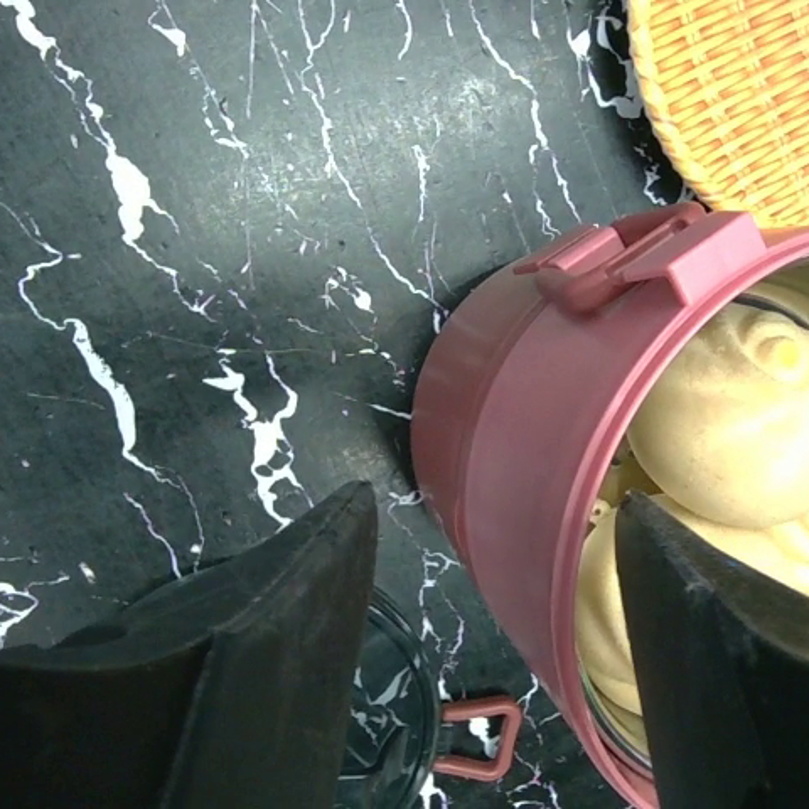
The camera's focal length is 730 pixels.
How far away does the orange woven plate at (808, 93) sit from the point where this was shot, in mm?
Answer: 307
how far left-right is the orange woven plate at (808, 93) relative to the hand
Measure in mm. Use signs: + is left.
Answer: -131
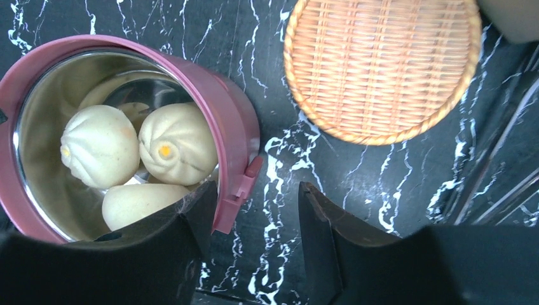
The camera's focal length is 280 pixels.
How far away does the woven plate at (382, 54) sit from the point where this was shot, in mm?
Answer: 269
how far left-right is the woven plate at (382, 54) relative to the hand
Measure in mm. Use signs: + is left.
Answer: -121
